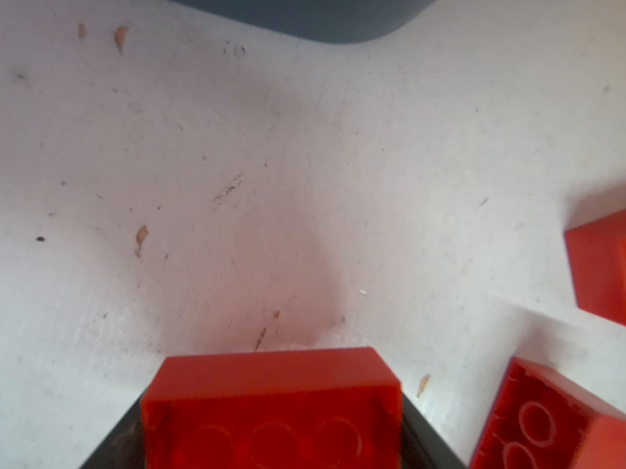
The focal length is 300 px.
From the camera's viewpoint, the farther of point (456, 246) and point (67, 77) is point (456, 246).
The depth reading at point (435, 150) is 11.8 cm.
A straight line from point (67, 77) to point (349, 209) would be 10.6 cm long.
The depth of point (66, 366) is 10.3 cm.
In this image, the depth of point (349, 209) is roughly 11.5 cm.
